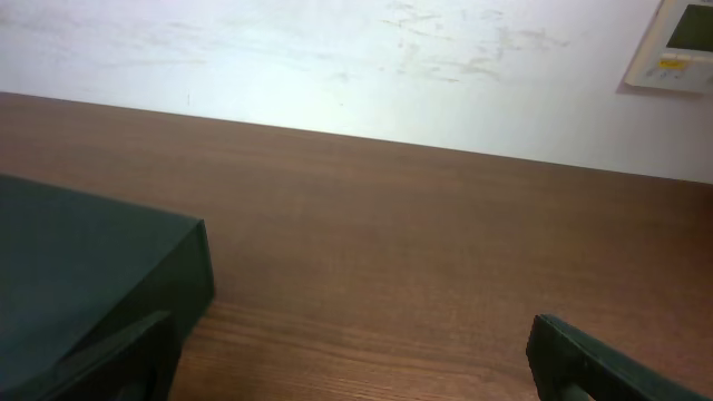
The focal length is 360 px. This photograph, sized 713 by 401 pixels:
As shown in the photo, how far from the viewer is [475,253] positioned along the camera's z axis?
39.4 cm

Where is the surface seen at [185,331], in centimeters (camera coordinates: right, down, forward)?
(-12.7, 10.0, 27.2)

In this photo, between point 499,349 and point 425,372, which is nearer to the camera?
point 425,372

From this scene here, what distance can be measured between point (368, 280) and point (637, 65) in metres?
0.517

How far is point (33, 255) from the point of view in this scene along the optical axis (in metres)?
0.219

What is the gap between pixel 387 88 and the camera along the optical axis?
585 mm

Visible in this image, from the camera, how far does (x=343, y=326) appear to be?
298 millimetres

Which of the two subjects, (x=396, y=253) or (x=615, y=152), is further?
(x=615, y=152)

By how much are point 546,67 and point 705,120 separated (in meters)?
0.269

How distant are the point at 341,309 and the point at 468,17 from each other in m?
0.453

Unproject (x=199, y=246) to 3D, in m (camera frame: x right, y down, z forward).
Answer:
(-0.115, 0.036, 0.271)

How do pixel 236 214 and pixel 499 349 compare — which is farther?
pixel 236 214

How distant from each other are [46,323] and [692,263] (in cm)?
59.5

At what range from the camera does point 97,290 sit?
7.99 inches

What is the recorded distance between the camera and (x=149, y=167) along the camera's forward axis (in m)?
0.480

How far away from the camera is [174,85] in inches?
24.08

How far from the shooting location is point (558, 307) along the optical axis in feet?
1.106

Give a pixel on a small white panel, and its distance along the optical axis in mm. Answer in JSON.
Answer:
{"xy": [672, 45], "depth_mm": 503}

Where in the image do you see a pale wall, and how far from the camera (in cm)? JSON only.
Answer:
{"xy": [333, 56], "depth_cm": 56.7}
